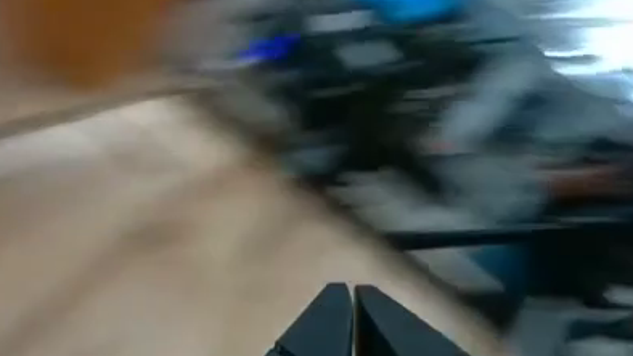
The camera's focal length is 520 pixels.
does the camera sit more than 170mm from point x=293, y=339 nope
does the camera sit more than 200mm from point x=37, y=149 yep
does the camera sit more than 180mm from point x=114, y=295 yep
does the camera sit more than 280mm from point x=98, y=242 yep
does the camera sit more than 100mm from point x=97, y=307 yep
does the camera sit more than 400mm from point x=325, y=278 yep
